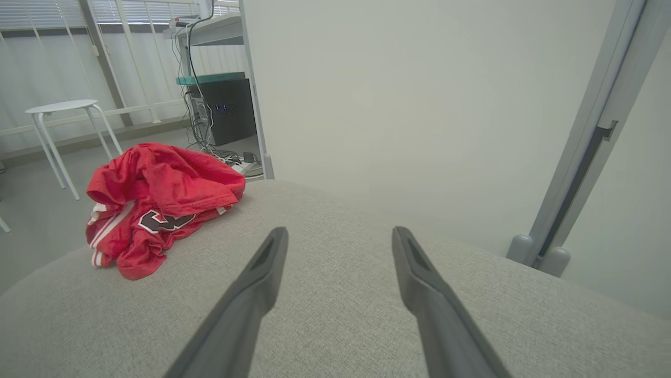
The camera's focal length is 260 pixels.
[request] What's the depth to the surface at column 599, row 116? Tell me briefly.
[reply] 42.2 cm from the camera.
[request] Looking at this photo, would you say the surface at column 134, row 128 is nearer to the camera than the surface at column 530, row 154?
[reply] No.
[request] How far away from the viewer does the surface at column 466, row 271 sit? Tell me briefly.
[reply] Approximately 30.9 cm.
[request] Estimate the true distance between the surface at column 134, row 128 and the surface at column 103, row 130. Tell me briefly.
[reply] Close to 24.6 cm.
[request] depth of the surface at column 359, row 172
Tell me briefly.
[reply] Approximately 83.4 cm.
[request] Would you say the surface at column 283, row 37 or the surface at column 103, row 130 is farther from the camera? Tell me briefly.
[reply] Farther: the surface at column 103, row 130
[request] Length of the straight line joining the surface at column 359, row 172 and the surface at column 466, row 271? Answer in a sentence.
[reply] That's roughly 56.5 cm.
